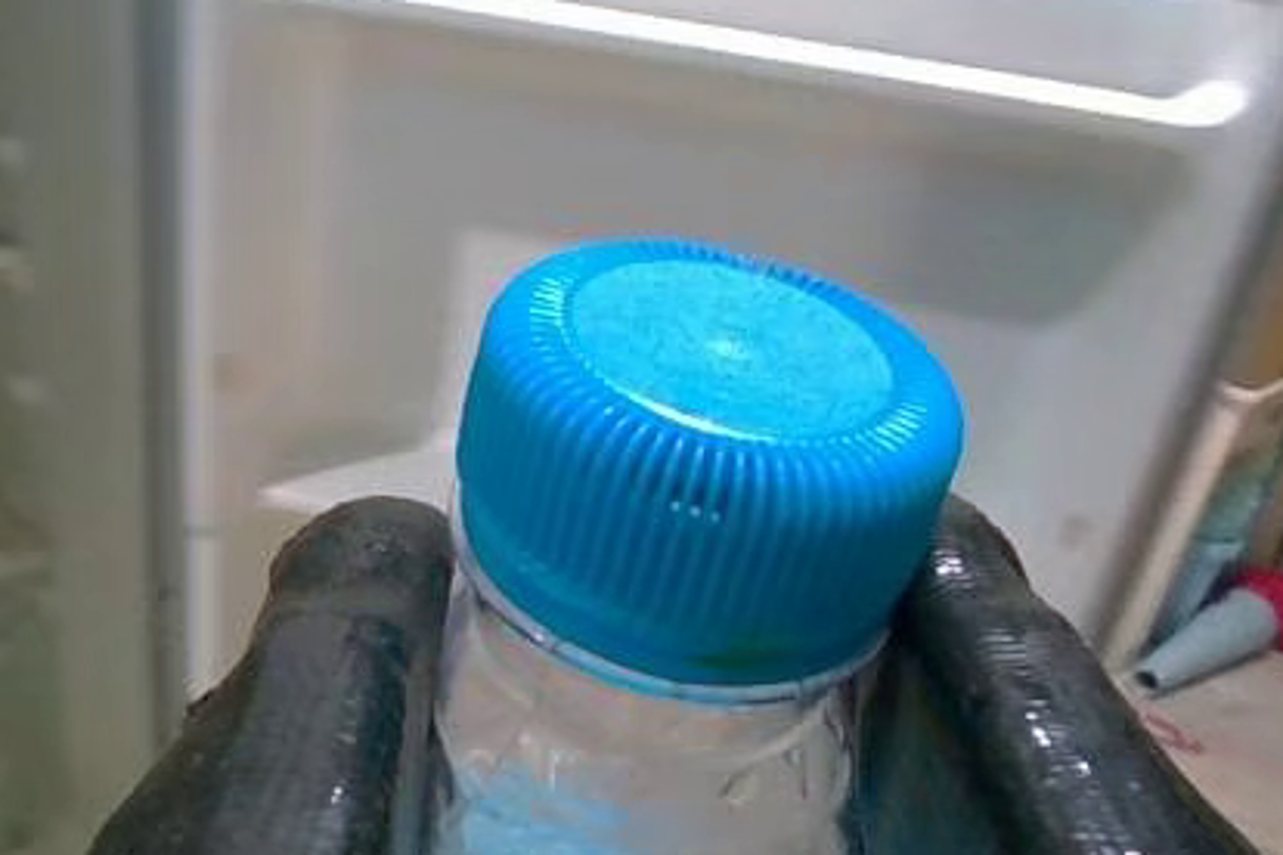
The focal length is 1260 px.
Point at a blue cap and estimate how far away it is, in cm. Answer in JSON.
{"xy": [705, 456], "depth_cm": 6.9}
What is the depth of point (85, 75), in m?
0.55
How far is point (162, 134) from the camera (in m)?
0.53
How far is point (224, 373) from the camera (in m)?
0.48
